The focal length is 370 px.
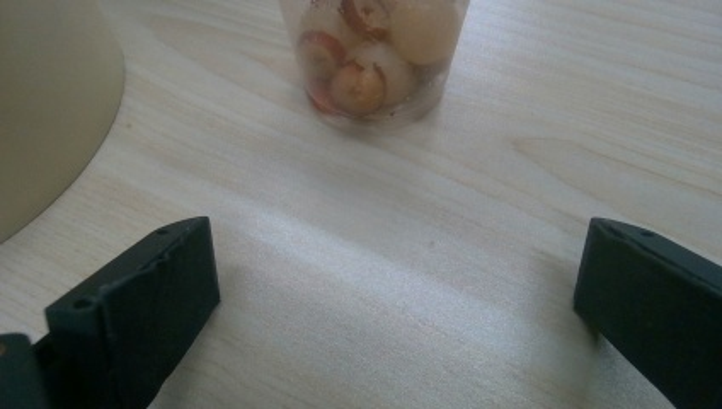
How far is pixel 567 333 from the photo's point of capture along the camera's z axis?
9.4 cm

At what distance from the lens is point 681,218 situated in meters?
0.108

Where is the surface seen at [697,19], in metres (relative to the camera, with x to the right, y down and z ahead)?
(0.132, -0.073, 0.145)

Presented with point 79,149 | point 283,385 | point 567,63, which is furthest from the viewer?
point 567,63

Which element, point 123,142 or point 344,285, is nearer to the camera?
point 344,285

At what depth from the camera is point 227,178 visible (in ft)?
0.372

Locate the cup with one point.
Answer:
(375,57)

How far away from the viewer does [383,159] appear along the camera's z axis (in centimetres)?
11.6

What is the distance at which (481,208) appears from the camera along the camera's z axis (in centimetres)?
10.8

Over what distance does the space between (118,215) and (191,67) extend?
0.060 metres

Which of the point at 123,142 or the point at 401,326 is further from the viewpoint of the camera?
the point at 123,142

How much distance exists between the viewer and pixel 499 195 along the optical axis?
0.111 m

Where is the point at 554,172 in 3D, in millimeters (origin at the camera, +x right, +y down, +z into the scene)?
(60, -10, 114)

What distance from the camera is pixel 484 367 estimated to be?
3.56 inches

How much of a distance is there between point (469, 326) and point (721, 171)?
96 millimetres

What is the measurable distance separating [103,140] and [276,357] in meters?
0.090

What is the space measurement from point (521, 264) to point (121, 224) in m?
0.114

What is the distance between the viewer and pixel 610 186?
0.112m
